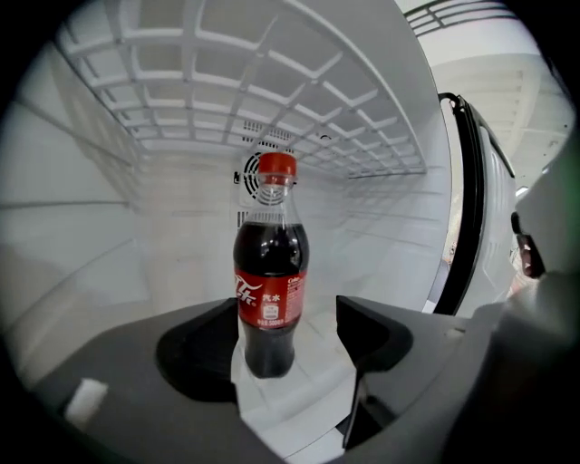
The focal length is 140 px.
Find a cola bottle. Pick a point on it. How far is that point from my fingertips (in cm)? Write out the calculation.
Where the fingertips would meet: at (299, 294), depth ≈ 11.0 cm
Cola bottle: at (270, 248), depth ≈ 7.9 cm
Forward = object depth - fingertip depth = 7.9 - 11.0 = -3.1 cm
Right of the fingertips ≈ -2.0 cm
Down from the fingertips ≈ -4.3 cm
Straight-line distance = √(forward² + right² + down²) = √((-3.1)² + (-2.0)² + (-4.3)²) = 5.7 cm
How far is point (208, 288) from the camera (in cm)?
17.9
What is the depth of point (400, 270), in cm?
19.0
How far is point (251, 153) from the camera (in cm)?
17.3
